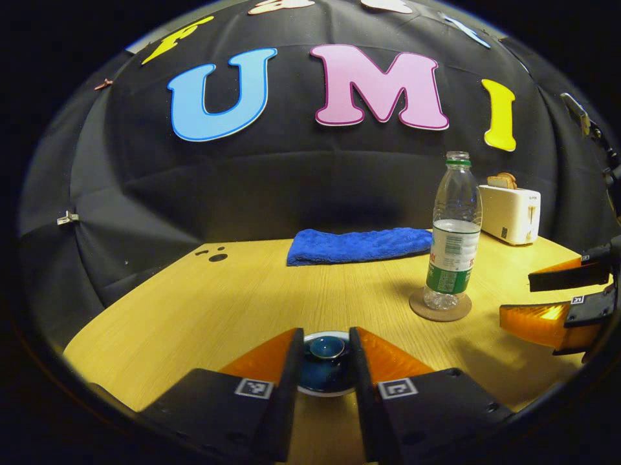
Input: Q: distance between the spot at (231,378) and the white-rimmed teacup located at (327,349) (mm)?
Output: 67
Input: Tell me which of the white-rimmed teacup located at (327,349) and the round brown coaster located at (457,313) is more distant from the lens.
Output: round brown coaster
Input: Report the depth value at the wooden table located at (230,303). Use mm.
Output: 300
